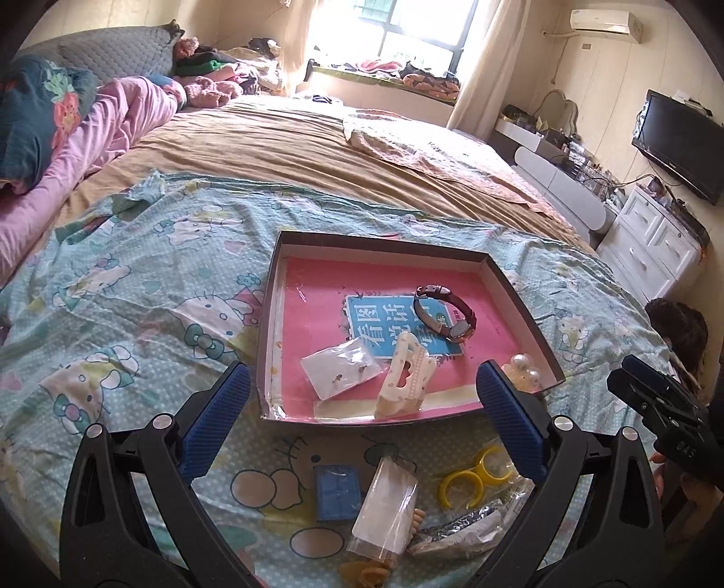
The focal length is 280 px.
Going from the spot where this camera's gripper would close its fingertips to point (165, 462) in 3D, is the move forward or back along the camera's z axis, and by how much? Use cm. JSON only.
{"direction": "back", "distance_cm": 8.4}

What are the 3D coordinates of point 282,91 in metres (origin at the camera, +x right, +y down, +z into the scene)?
(-0.644, -1.609, 1.789)

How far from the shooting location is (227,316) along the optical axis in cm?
24.8

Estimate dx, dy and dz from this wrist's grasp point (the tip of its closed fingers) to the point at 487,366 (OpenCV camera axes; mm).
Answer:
(51, -4, -29)

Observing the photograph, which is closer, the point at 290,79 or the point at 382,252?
the point at 382,252

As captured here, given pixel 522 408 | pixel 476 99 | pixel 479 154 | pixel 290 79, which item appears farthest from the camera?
pixel 476 99

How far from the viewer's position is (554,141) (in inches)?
67.04

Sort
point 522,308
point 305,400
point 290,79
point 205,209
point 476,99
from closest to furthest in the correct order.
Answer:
1. point 305,400
2. point 522,308
3. point 205,209
4. point 290,79
5. point 476,99

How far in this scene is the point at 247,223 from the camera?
373mm

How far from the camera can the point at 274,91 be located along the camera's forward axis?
173.2 cm

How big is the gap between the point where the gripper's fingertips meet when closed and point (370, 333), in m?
0.15

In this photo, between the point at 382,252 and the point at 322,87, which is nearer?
the point at 382,252

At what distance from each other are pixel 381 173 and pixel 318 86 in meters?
2.31

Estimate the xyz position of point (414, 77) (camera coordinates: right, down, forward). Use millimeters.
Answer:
(517, -2060, 2113)

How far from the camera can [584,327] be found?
0.37 m

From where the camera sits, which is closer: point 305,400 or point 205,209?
point 305,400

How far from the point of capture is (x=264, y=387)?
0.19 metres

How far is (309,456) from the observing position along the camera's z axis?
0.18 metres

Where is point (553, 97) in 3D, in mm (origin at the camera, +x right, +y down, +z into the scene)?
(1928, -1922, 1800)

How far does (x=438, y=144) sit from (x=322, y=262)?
970 mm

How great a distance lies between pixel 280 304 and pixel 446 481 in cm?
23.1

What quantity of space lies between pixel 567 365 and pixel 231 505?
0.41 meters

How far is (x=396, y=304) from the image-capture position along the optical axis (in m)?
0.32

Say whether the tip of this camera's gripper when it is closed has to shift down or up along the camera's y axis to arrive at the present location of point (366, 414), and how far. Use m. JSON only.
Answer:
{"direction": "down", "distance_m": 0.069}

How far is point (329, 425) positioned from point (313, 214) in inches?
13.27

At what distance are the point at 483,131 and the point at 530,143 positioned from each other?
700mm

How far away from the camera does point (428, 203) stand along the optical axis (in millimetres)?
563
